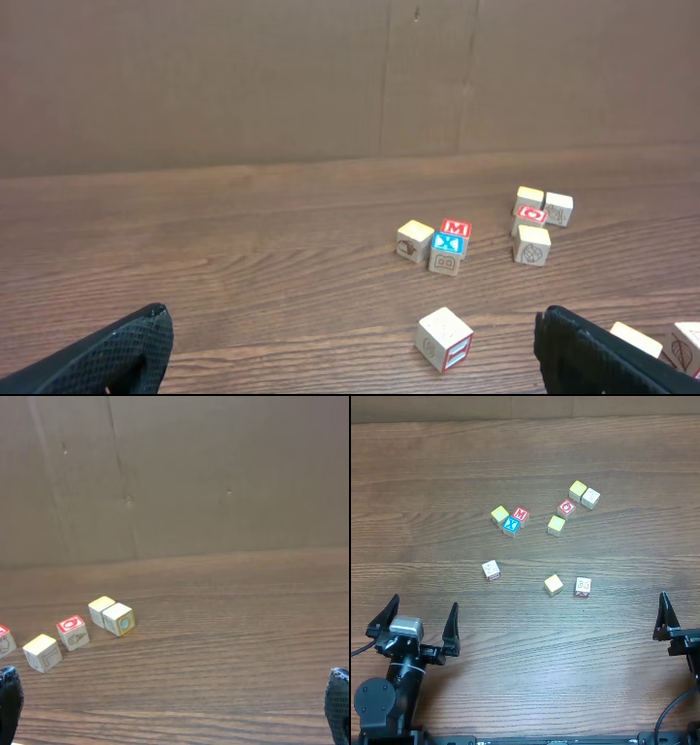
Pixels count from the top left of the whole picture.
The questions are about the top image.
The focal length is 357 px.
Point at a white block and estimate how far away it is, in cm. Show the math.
Location: (444, 336)
Endpoints: (421, 317), (464, 360)
Span in pixels = √((464 − 421)² + (360 − 317)²) = 61 px
True span ≈ 4.7 cm
Depth = focal length × true span ÷ span in pixels = 357 × 4.7 ÷ 61 = 27.5 cm
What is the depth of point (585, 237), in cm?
43.2
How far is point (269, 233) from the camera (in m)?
0.429
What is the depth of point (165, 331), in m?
0.092
